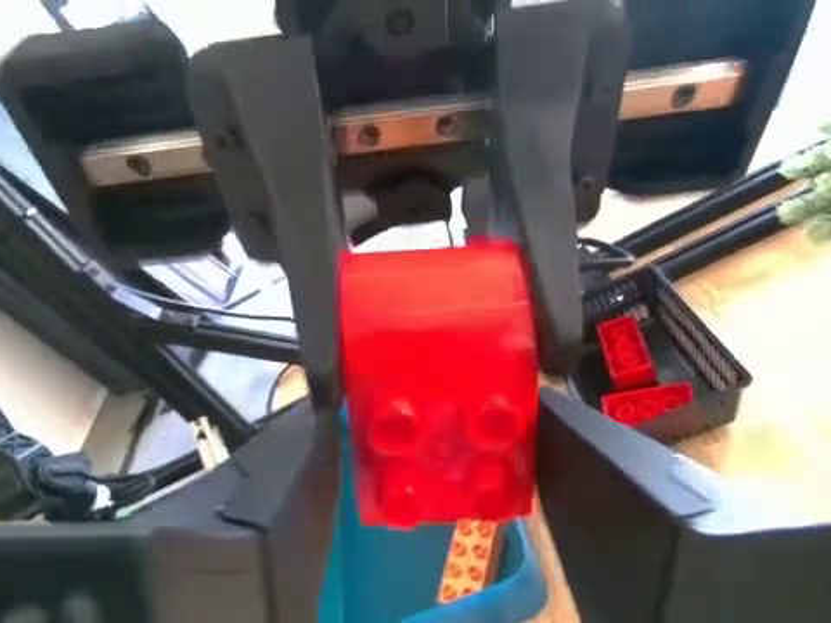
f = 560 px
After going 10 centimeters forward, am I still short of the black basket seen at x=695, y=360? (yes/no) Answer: Yes
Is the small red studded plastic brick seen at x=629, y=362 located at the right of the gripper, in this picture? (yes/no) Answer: Yes
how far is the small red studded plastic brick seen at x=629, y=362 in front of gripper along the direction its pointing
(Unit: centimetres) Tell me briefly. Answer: 32.6 centimeters along the approach axis.
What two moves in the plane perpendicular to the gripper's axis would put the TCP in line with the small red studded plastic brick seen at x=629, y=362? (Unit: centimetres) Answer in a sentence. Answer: You'd move 19.2 centimeters to the right and 14.8 centimeters down.
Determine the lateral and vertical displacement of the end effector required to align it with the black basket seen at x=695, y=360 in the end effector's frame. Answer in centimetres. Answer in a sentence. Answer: To center the black basket seen at x=695, y=360 on the tool axis, the gripper moves 23.5 centimeters to the right and 13.7 centimeters down.
